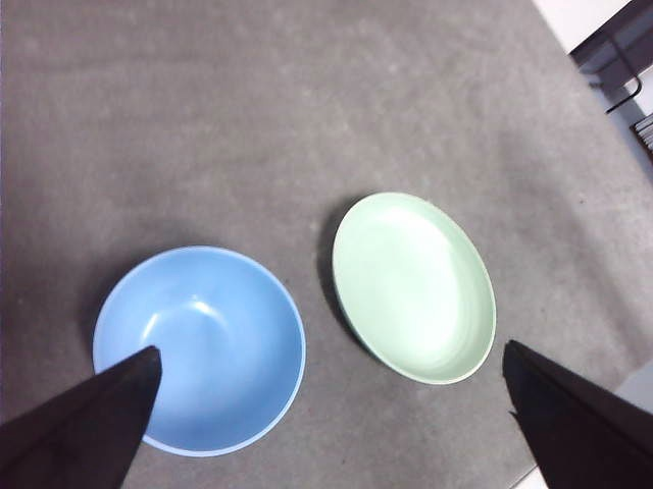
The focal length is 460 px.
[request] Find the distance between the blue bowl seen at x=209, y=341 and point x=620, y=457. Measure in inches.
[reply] About 12.6 in apart.
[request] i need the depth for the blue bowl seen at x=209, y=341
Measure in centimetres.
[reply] Roughly 36.0 cm.
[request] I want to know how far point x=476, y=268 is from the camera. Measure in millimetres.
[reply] That's 512 mm.
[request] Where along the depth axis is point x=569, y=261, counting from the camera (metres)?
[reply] It's roughly 0.661 m from the lens.
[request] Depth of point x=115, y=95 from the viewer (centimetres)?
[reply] I'd estimate 41.0 cm.
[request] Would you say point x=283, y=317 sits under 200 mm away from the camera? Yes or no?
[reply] No.
